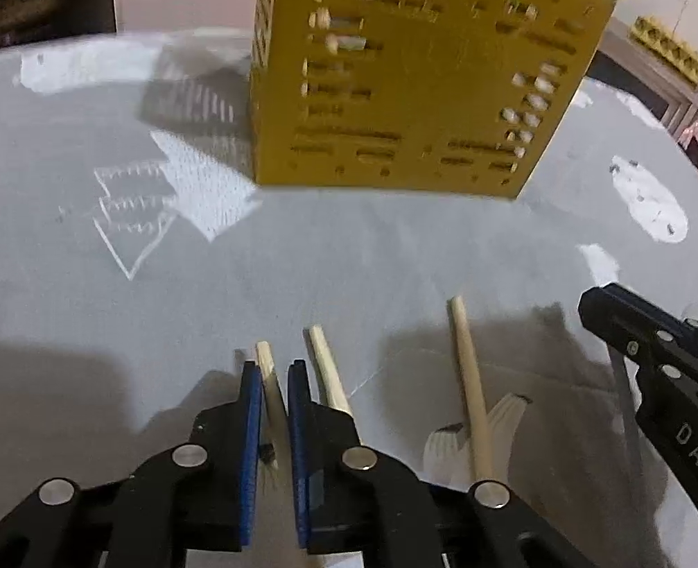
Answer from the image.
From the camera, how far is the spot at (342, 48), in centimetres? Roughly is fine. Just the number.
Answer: 14
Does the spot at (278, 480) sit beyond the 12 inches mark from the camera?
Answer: no
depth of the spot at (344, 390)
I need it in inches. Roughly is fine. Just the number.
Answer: 6
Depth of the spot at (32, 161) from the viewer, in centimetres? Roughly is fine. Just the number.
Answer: 16
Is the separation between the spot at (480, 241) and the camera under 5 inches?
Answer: no
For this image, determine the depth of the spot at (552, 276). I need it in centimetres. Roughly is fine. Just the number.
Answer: 20
